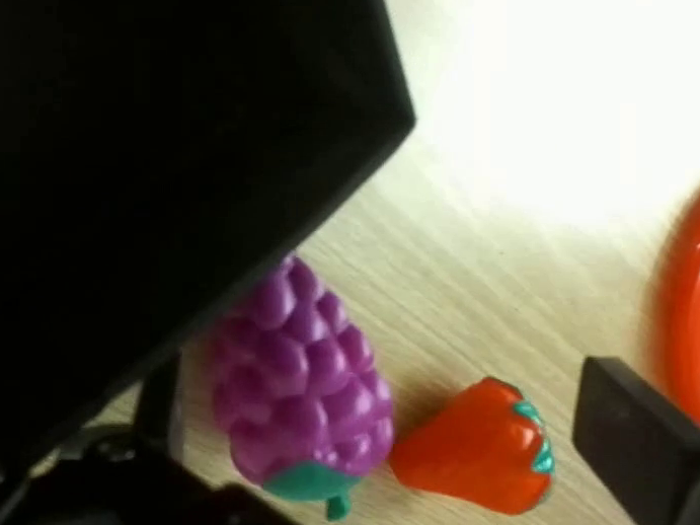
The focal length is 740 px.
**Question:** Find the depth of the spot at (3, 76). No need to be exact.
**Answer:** ~6 in

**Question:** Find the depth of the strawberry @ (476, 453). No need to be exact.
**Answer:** ~10 in

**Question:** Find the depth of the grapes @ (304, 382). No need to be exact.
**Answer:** ~7 in

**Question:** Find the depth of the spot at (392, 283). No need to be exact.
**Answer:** ~10 in

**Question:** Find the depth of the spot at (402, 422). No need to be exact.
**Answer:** ~10 in

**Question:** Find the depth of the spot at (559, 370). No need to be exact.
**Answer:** ~12 in

